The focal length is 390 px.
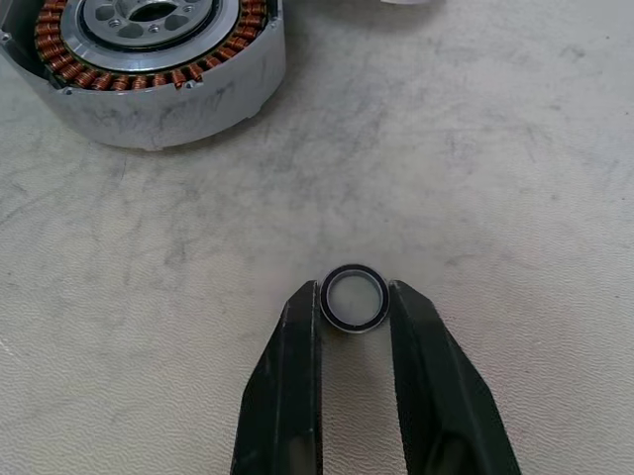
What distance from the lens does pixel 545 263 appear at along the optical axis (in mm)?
116

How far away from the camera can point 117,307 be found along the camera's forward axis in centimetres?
10.8

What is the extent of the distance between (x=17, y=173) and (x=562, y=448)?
0.581ft

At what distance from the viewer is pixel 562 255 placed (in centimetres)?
11.7

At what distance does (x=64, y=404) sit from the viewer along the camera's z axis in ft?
0.315

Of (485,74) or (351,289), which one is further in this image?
(485,74)

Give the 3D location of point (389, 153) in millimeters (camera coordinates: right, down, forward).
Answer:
(27, -28, 133)

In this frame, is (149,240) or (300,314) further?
(149,240)

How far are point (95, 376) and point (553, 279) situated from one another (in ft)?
0.424

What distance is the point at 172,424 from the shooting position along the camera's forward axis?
0.095 meters

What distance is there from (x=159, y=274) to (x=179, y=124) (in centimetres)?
4.6

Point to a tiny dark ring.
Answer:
(354, 298)

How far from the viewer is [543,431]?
9.5 cm

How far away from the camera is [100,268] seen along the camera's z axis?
0.370 ft

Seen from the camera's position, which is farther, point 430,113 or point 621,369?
point 430,113

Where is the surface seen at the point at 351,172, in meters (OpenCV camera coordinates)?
(0.013, -0.021, 0.129)

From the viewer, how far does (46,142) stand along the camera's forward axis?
0.442 ft

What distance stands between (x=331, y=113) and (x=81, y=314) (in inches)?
4.03
